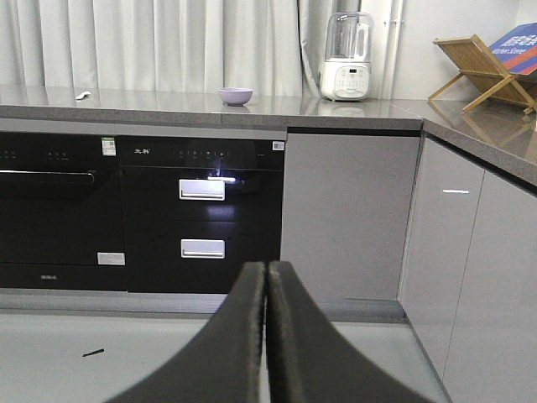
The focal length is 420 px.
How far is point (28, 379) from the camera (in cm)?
135.3
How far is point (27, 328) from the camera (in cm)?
160.0
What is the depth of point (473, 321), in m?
1.055
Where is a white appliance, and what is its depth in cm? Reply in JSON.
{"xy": [346, 69], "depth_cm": 176.9}
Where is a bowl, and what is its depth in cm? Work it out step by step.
Position in the image: (233, 96)
Edge pixels: (221, 96), (251, 96)
Apparent size = 251 - 221 = 30 px
True size ~ 11.3 cm
Depth = focal length * true size / apparent size = 420 * 11.3 / 30 = 158.2 cm
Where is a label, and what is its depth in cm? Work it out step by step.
Position in the image: (105, 258)
Edge pixels: (97, 258), (124, 258)
Apparent size = 124 - 97 = 27 px
True size ~ 10.1 cm
Depth = focal length * true size / apparent size = 420 * 10.1 / 27 = 157.1 cm
